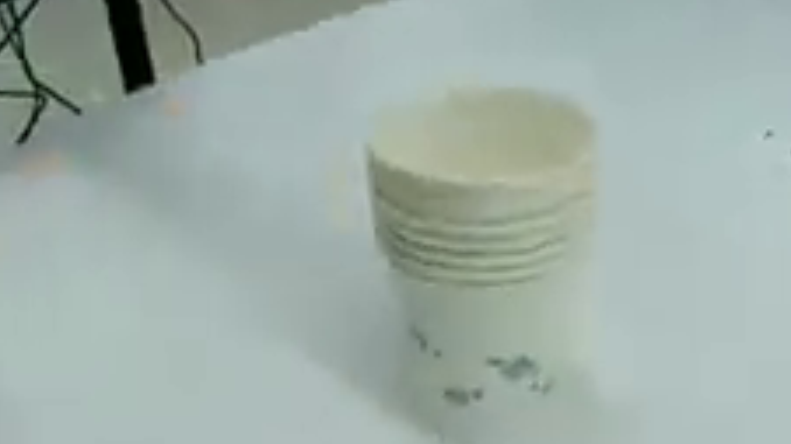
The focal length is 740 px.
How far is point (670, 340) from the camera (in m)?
0.32
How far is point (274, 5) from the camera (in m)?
3.39
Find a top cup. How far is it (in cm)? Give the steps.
Pixel: (481, 155)
Endpoints: (369, 153), (593, 153)
Span in the image = 593 - 369 = 224 px
Actual span ≈ 6.7 cm
Distance from the camera = focal length * actual span / span in the image = 740 * 6.7 / 224 = 22.1 cm
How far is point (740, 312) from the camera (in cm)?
33.4
